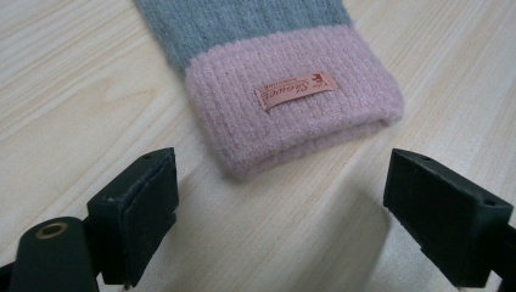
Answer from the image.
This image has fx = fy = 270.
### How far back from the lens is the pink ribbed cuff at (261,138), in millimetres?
About 97 mm

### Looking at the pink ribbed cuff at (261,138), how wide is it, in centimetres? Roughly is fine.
About 8 cm

